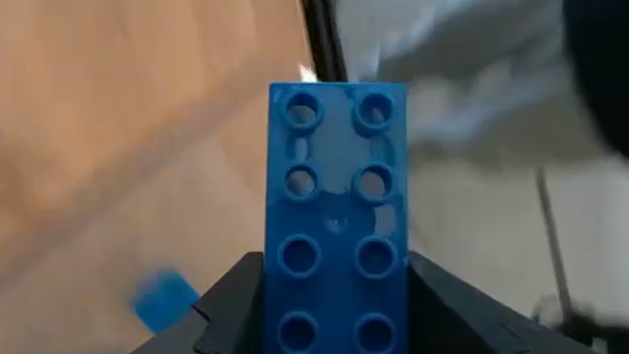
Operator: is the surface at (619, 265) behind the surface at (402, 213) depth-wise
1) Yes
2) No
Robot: 1
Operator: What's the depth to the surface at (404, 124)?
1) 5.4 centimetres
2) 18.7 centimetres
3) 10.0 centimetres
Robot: 3
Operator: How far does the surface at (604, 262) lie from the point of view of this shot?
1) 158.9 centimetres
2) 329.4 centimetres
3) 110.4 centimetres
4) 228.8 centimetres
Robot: 1
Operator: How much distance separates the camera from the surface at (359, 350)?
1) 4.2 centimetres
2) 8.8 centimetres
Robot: 2
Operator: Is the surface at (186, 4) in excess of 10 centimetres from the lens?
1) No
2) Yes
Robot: 2
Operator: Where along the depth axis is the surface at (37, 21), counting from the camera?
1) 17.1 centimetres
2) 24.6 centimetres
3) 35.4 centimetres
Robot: 2
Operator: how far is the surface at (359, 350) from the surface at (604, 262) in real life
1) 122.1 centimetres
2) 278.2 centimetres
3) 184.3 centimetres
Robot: 3
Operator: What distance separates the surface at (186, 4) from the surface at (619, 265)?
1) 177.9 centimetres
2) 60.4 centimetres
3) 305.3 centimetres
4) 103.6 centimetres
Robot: 1
